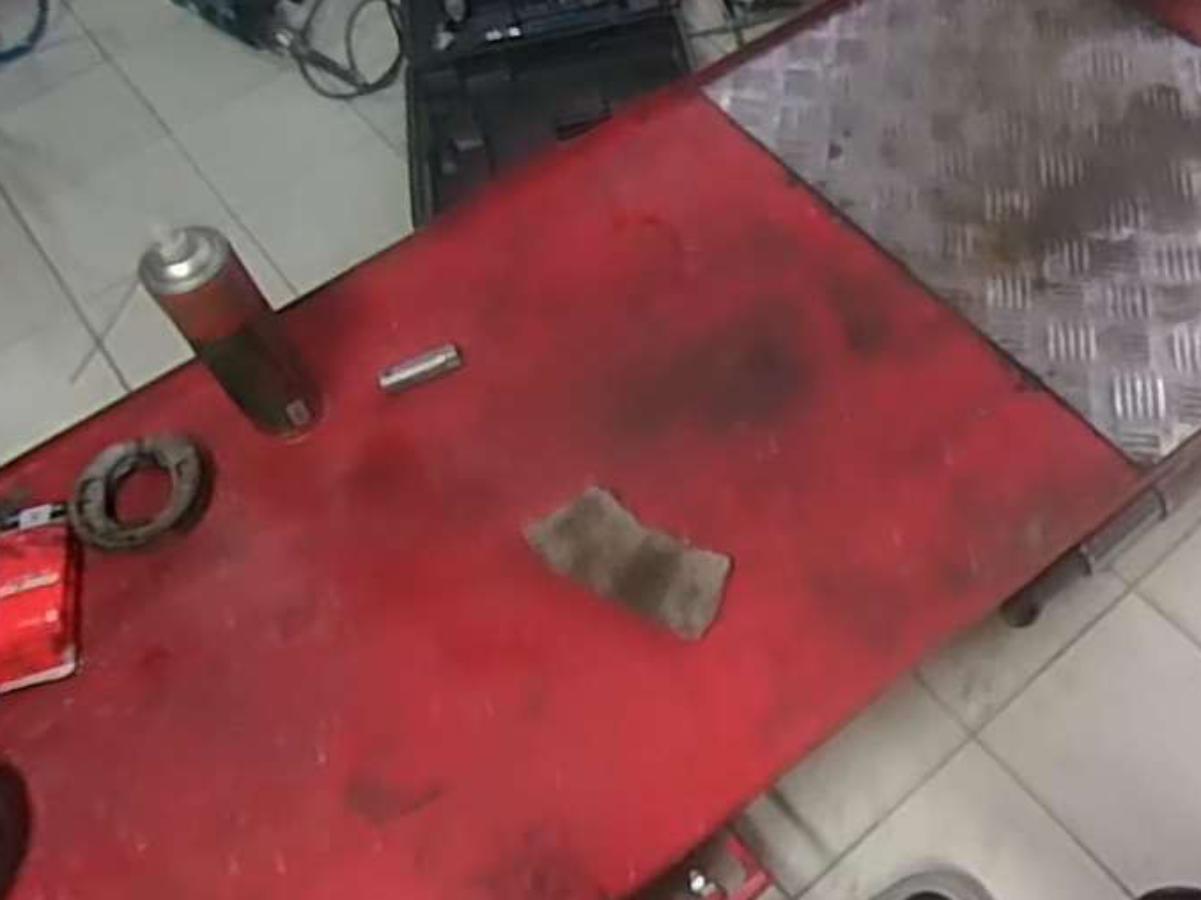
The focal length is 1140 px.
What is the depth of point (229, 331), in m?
0.827
